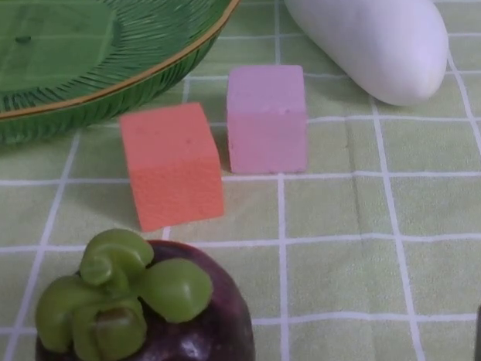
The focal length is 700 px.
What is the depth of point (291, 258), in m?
0.280
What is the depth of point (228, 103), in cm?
29.5
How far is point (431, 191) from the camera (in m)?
0.308
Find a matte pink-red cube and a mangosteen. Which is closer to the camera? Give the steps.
Matte pink-red cube: pixel (264, 97), depth: about 29.8 cm
Mangosteen: pixel (144, 327), depth: about 19.2 cm
Depths: 19.2 < 29.8
Closer: mangosteen
